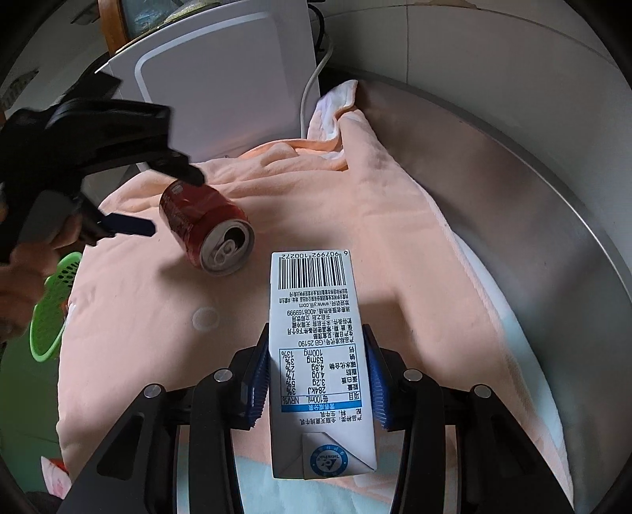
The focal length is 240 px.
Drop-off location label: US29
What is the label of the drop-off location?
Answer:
US29
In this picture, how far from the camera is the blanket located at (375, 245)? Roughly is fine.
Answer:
In camera coordinates, the blanket located at (375, 245) has a depth of 0.20 metres.
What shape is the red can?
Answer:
It is a cylinder.
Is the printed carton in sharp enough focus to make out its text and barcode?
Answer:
Yes, the carton is in fairly clear focus.
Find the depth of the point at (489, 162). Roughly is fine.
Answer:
The depth at the point at (489, 162) is 0.13 metres.
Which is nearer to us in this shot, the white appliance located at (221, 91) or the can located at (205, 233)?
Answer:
Between the white appliance located at (221, 91) and the can located at (205, 233), the one more in the foreground is the can.
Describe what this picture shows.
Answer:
A black gripper holds a white drink carton above a peach-coloured cloth, while another black gripper at the left holds a red can.
